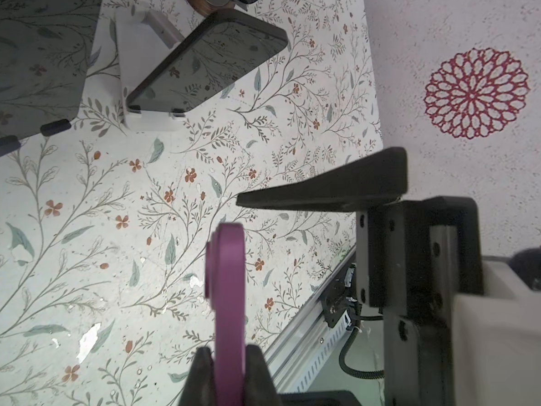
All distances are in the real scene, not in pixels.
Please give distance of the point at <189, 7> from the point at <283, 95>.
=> 18.5 cm.
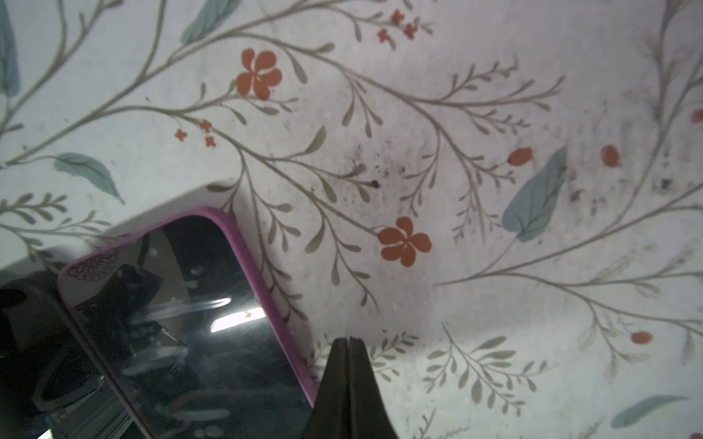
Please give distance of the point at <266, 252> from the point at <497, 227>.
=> 8.8 cm.
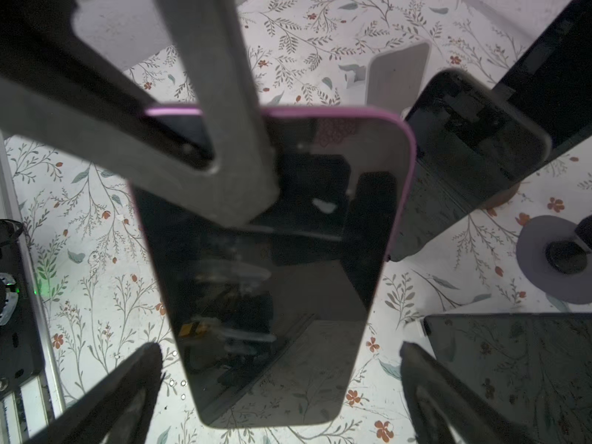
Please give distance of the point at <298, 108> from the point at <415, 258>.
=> 27.1 cm.
